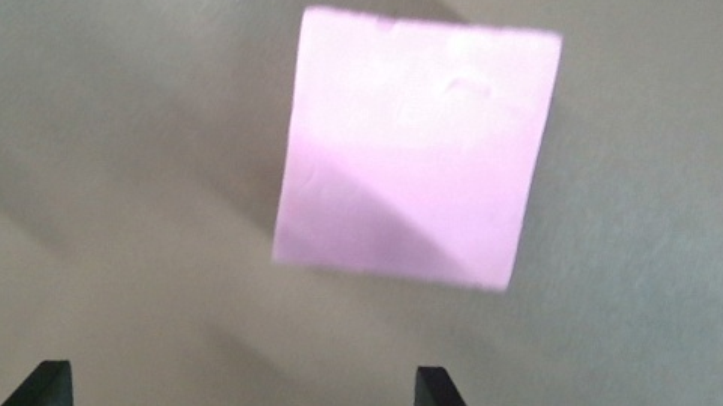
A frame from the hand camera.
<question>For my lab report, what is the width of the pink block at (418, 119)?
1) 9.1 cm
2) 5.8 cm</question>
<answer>2) 5.8 cm</answer>
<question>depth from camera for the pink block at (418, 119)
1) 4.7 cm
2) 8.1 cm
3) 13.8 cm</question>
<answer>3) 13.8 cm</answer>
